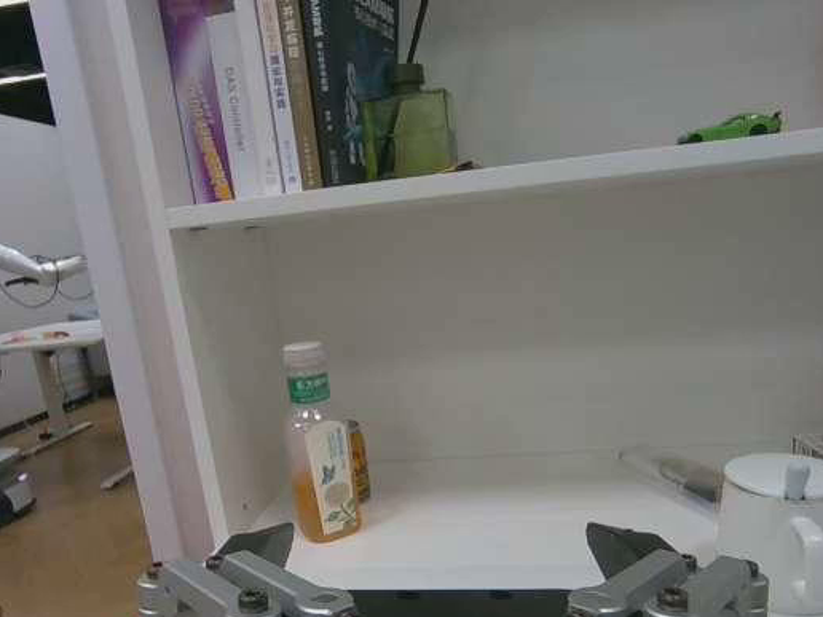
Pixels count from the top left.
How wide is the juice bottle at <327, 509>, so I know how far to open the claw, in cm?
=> It measures about 6.0 cm.
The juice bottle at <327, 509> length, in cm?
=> Estimated 20.2 cm.
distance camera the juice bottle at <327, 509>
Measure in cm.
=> Its depth is about 63.7 cm.
